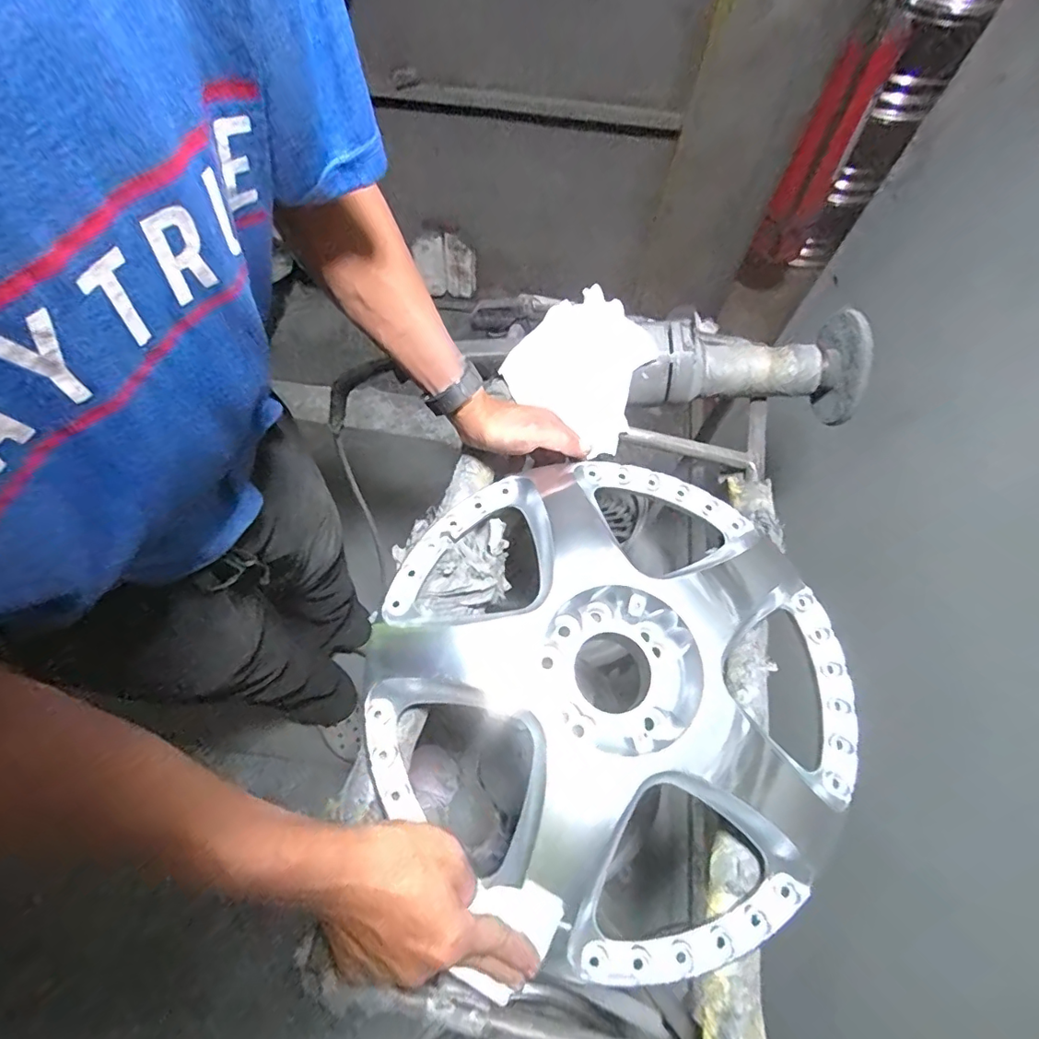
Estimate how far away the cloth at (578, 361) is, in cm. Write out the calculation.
Opposite edges: (517, 343), (627, 429)
Physical size ≈ 16.4 cm
Size in pixels = √((627 − 517)² + (429 − 343)²) = 140 px
Focal length ≈ 510 px
Distance = focal length × physical size ÷ size in pixels = 510 × 16.4 ÷ 140 = 59.7 cm
